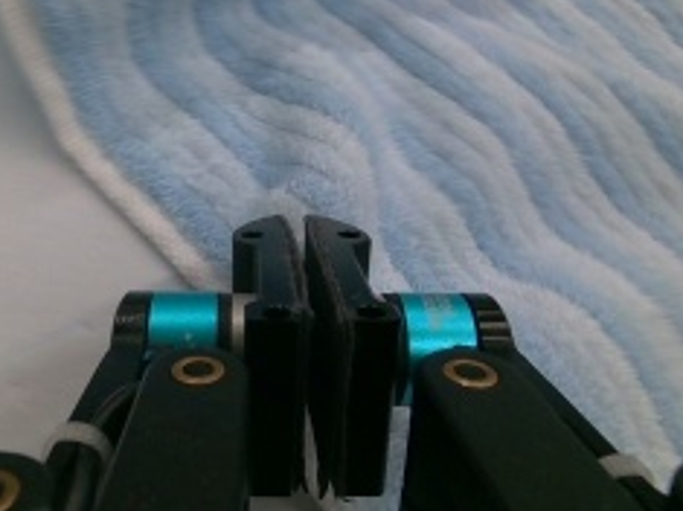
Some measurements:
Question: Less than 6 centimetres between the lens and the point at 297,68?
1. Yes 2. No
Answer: 2.

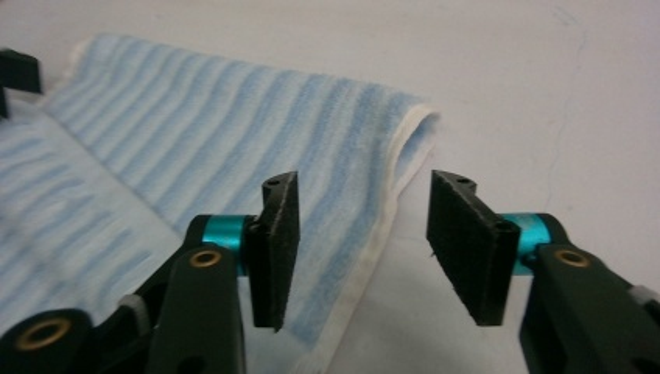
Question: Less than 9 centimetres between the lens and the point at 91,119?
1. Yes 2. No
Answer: 2.

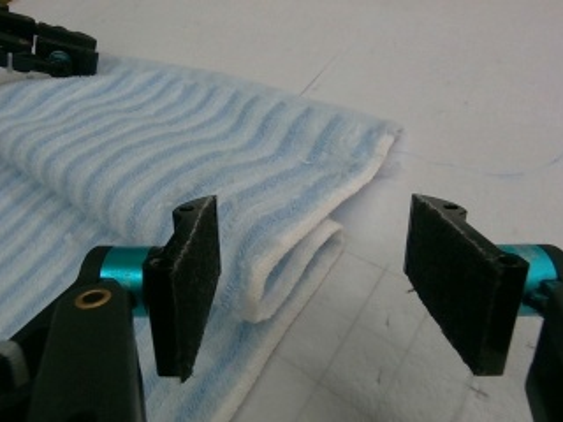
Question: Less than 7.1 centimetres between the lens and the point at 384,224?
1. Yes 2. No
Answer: 2.

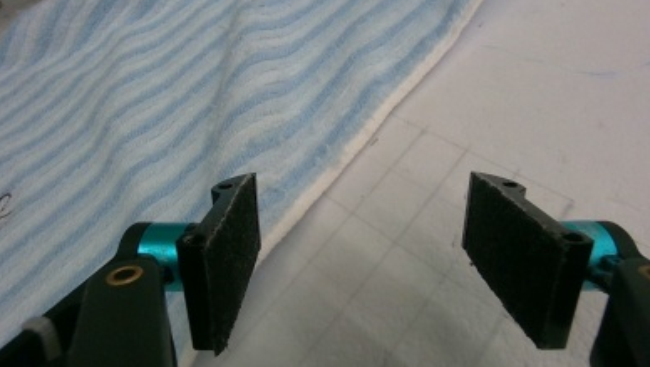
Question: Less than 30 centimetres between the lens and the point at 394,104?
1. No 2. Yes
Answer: 2.

